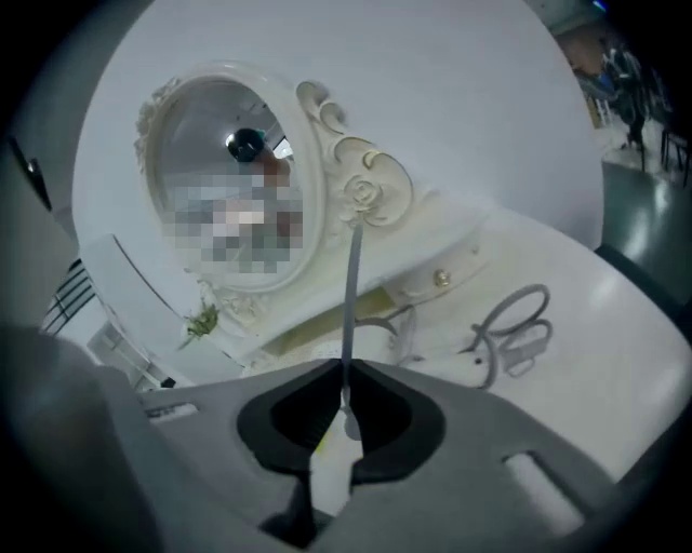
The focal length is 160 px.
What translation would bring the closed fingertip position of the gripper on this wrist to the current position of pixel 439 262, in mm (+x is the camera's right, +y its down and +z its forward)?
(134, -72, 99)

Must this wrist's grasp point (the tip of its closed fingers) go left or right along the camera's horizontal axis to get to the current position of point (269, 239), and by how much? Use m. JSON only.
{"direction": "left", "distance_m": 0.189}

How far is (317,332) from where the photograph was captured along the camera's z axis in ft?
1.377

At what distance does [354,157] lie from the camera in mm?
246

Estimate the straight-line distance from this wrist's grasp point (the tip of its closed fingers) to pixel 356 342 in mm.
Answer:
97

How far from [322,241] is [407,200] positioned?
0.613ft

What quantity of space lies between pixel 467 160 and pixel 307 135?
0.297 metres

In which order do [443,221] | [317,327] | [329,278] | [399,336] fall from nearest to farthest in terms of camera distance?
1. [399,336]
2. [443,221]
3. [329,278]
4. [317,327]

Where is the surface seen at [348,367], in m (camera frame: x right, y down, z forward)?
(0.001, 0.060, 0.099)

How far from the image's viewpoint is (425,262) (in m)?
0.207

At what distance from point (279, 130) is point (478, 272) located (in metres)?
0.443

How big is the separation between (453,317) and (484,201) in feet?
0.844

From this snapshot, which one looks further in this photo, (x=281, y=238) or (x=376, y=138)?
(x=281, y=238)

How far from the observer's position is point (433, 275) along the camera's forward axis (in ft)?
0.725

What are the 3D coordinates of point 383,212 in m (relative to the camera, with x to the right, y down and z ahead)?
(0.068, -0.121, 0.290)

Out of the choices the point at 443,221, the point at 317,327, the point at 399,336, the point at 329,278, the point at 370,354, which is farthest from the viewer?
the point at 317,327

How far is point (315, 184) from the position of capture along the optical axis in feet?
0.887

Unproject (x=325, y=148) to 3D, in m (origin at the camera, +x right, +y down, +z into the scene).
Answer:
(-0.036, -0.223, 0.239)

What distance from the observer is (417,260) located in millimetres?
209

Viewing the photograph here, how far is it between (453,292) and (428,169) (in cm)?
22.1

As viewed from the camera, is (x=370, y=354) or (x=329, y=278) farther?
(x=329, y=278)

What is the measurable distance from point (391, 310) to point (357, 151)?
0.968ft

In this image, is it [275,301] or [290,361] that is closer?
[290,361]

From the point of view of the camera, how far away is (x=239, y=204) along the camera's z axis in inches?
13.62

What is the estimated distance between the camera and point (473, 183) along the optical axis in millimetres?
247

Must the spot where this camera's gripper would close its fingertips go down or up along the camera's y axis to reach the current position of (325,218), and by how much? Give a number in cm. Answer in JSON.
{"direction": "up", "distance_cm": 16.8}

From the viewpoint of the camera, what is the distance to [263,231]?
38.1 centimetres
